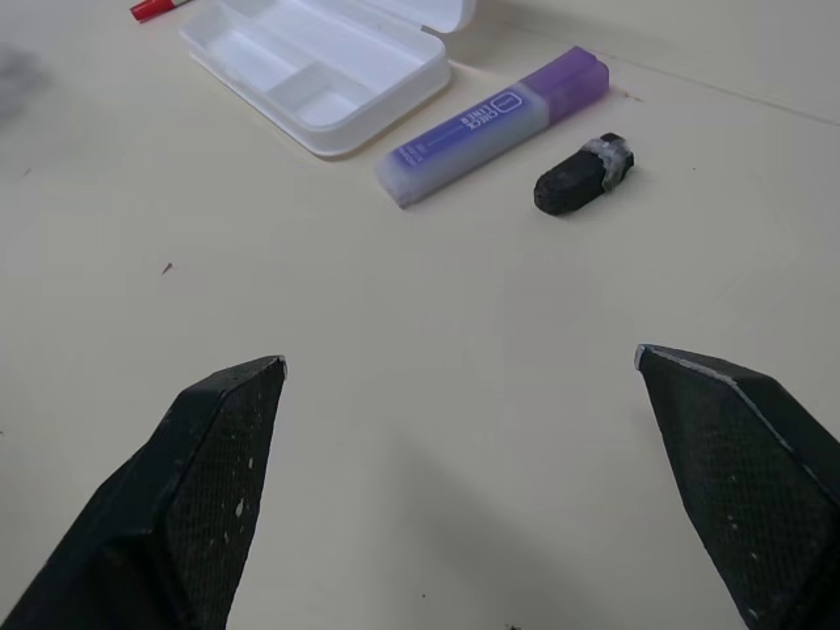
Query: What is the length of the purple marker at its widest or tallest, whichever is longer?
Result: 4.5 inches
Query: Could a parallel gripper set to 2 inches close around the purple marker? Yes or no?
Result: Yes
Query: Say the depth of the purple marker.
Result: 8.9 inches
